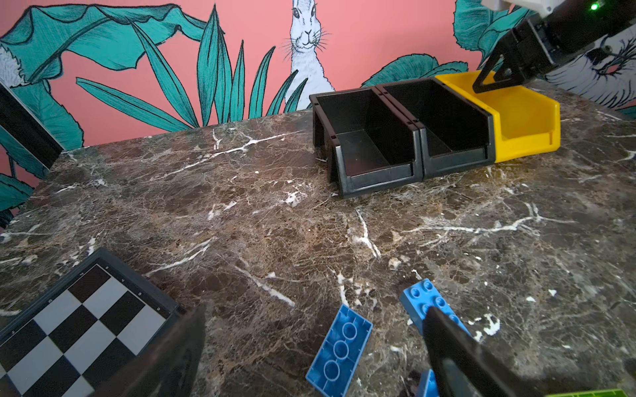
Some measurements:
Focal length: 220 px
The TCP reaches the blue lego seen at (330, 374) after a tool-frame translation of 1 in right, 5 in down and 2 in forward.
The sideways and vertical offset from the gripper's axis to the checkerboard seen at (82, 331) is 8 in left and 4 in down.
Ignoring sideways offset, the blue brick seen at (420, 296) is ahead of the fingertips along the tool axis by 4 in.
Along the gripper's pointing direction, the black plastic bin seen at (369, 139) lies ahead of the fingertips by 14 in.
Relative to my fingers, the blue brick seen at (420, 296) is on my right.
The left/right gap between the gripper fingers and the black plastic bin seen at (369, 139) measures 5 in right.
